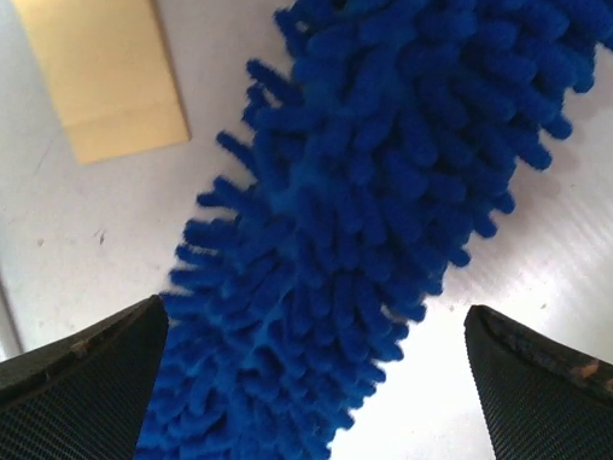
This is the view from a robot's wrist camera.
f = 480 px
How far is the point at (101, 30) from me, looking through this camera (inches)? 7.2 in.
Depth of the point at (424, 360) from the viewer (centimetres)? 19.3 cm.
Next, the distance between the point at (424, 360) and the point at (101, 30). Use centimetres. 17.9 cm.
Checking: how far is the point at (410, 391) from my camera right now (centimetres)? 19.8 cm.
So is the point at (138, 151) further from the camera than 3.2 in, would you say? Yes.
